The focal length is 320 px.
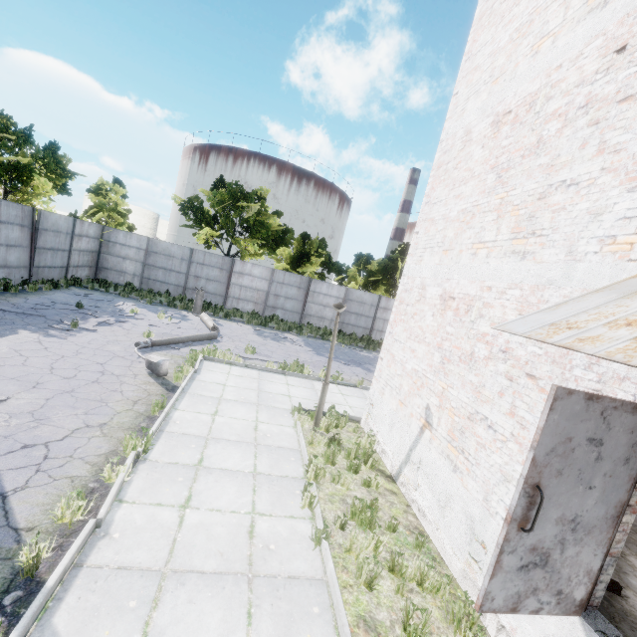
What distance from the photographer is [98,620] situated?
3113 millimetres

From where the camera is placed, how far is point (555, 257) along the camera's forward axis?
13.9ft

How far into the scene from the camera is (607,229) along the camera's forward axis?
366 centimetres

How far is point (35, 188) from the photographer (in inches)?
742

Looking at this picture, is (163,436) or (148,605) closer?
(148,605)

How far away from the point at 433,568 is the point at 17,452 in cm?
643

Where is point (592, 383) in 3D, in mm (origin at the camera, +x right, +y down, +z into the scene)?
(2975, 707, 3455)

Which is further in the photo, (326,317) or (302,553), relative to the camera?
(326,317)

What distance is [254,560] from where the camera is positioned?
13.6 feet

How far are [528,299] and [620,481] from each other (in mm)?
2399

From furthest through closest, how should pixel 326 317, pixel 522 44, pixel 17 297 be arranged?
pixel 326 317
pixel 17 297
pixel 522 44

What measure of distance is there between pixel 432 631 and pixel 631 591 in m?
2.28

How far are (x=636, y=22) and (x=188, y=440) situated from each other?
9199 mm

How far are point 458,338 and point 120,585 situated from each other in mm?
5834

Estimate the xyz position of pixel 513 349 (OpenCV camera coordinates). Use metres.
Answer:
(2.79, 0.45, 4.57)

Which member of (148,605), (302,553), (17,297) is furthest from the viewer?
(17,297)

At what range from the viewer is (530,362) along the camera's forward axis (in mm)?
4258

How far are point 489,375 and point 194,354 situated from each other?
9027 mm

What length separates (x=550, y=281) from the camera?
13.9 ft

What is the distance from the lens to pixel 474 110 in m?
6.99

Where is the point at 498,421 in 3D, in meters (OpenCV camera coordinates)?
(2.57, 1.47, 4.55)

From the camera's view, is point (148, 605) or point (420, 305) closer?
point (148, 605)

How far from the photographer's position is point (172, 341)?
39.1ft
